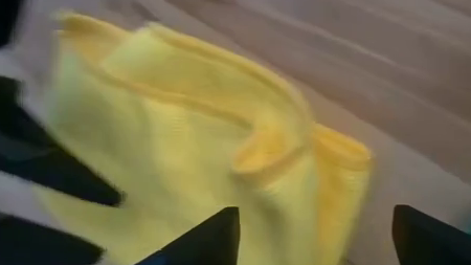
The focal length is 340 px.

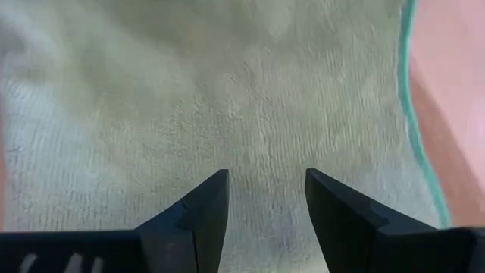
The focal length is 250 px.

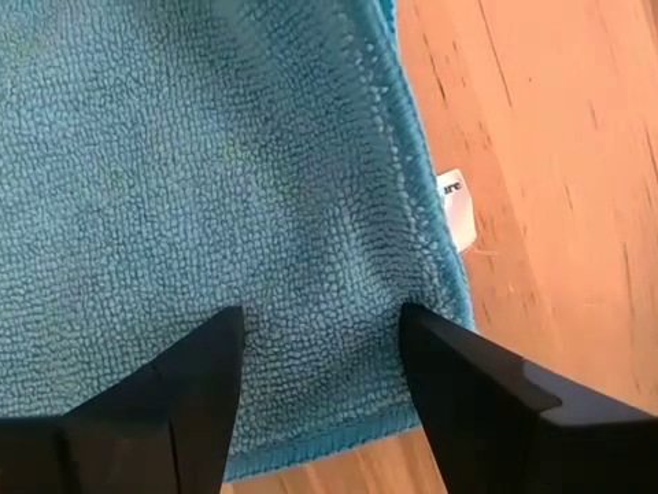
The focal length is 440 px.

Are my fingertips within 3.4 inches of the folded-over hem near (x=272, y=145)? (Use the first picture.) Yes
